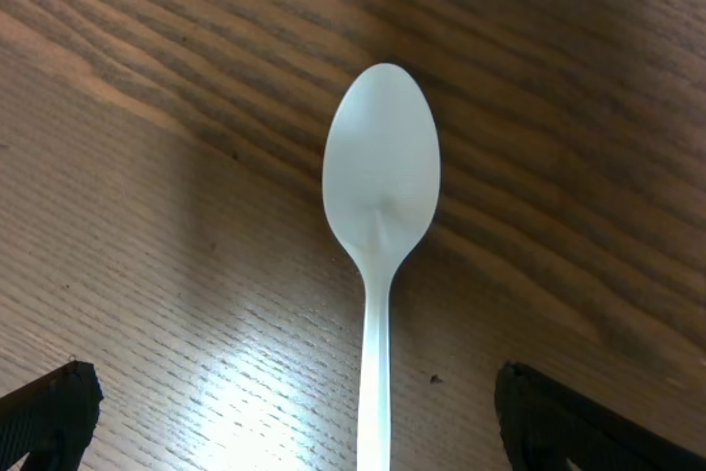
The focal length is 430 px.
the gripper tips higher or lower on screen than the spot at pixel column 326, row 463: Higher.
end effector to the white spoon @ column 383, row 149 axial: 3 inches.
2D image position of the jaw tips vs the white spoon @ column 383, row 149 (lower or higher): Lower.
